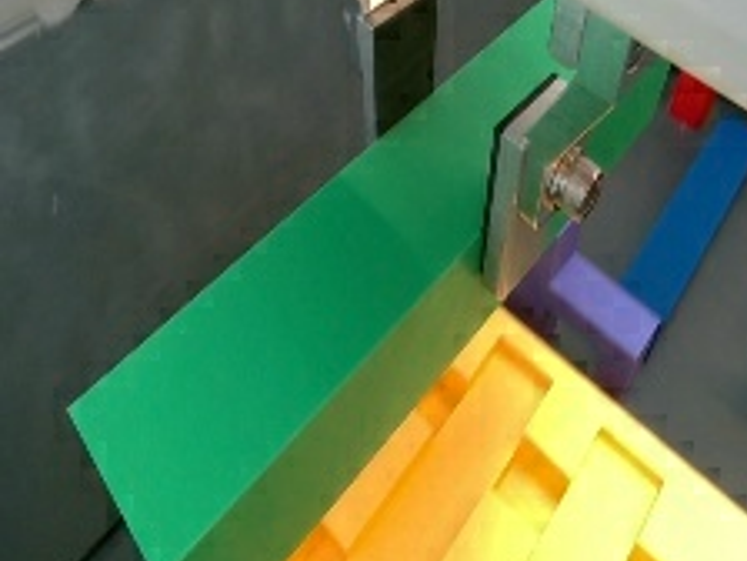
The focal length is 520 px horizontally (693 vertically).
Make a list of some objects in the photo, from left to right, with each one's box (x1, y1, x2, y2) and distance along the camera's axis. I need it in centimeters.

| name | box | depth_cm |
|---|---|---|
| purple block | [547, 254, 660, 391] | 32.6 |
| red block | [670, 70, 717, 130] | 49.7 |

